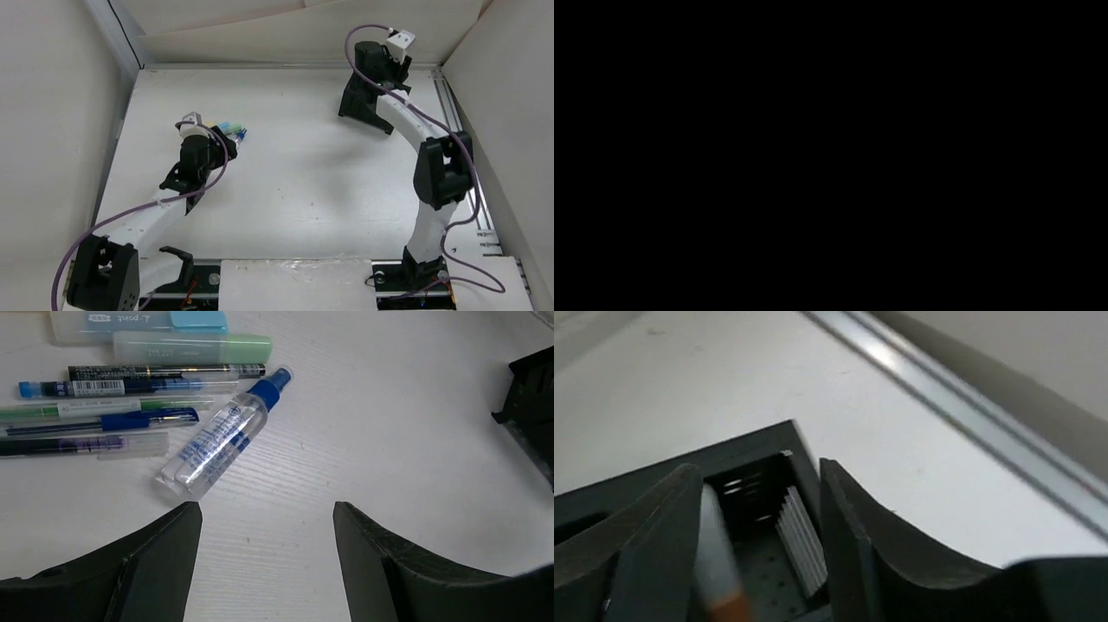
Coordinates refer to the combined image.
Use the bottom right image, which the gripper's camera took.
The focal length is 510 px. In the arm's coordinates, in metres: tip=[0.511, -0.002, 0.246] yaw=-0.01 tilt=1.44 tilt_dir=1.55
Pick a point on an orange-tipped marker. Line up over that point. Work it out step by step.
Orange-tipped marker: pixel (717, 579)
Where the gripper would land: (744, 594)
Error right in the image ≈ -0.014 m
Error up in the image ≈ 0.004 m
Image right, in the arm's axes = (cos(yaw), sin(yaw)) = (cos(-0.01), sin(-0.01)) = (1.000, -0.010)
Image up, in the arm's axes = (-sin(yaw), cos(yaw)) = (0.010, 1.000)
Move = error right * image right + error up * image up = -0.014 * (1.000, -0.010) + 0.004 * (0.010, 1.000) = (-0.014, 0.004) m
Goal = tip + move = (0.511, -0.002) + (-0.014, 0.004) = (0.497, 0.002) m
Distance to move = sqrt((-0.014)^2 + 0.004^2) = 0.015 m
Already lined up (within 0.02 m)? 0.015 < 0.02, so yes
